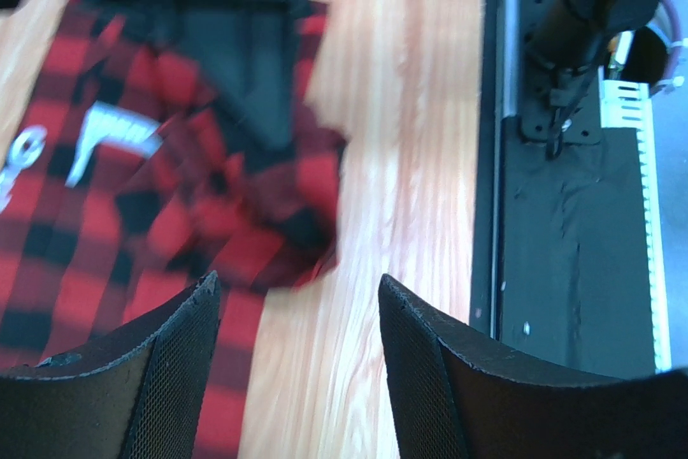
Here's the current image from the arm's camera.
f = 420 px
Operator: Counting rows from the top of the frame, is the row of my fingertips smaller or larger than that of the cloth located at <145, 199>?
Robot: The row number is larger for the fingertips.
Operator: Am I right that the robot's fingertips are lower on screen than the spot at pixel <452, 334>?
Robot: No.
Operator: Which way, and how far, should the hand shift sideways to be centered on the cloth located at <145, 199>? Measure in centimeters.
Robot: About 13.9 cm left.
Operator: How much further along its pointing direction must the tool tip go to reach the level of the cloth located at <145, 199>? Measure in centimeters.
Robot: Roughly 17.8 cm.
